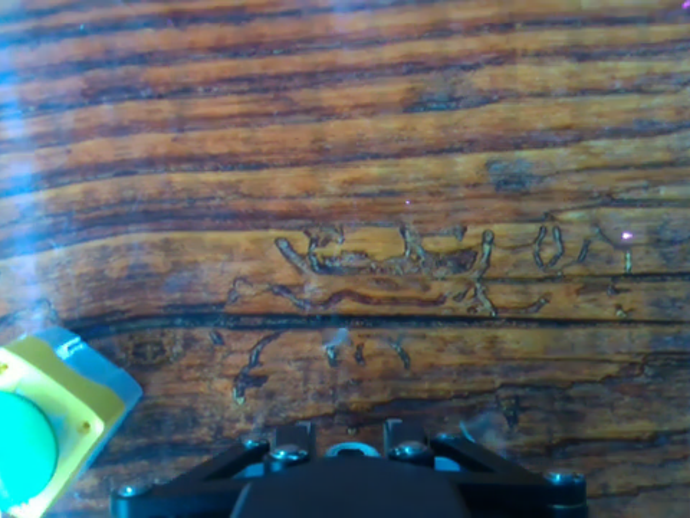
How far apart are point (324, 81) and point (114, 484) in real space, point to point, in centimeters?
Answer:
28.4
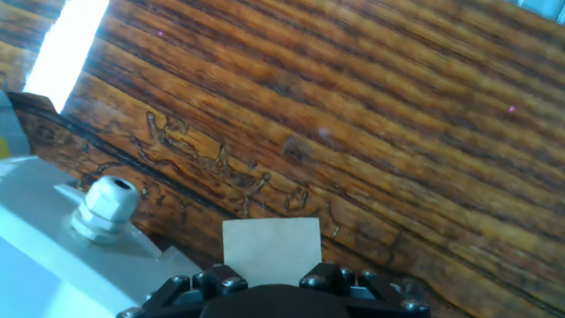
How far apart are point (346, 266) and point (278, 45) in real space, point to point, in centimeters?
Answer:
22.0
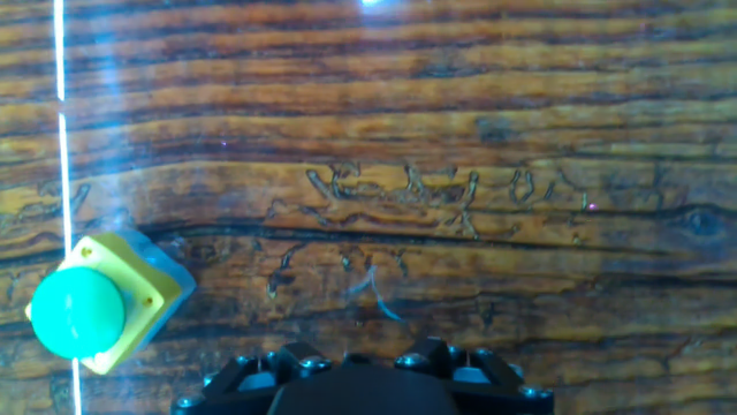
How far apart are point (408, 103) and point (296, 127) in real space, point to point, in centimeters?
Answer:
9.0
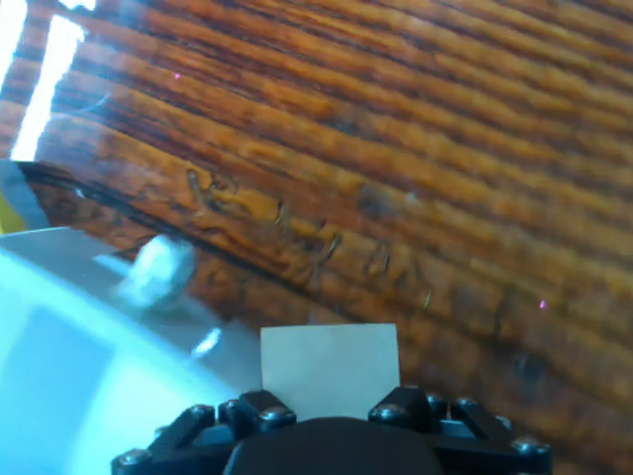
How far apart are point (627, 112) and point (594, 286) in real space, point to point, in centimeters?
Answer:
13.2
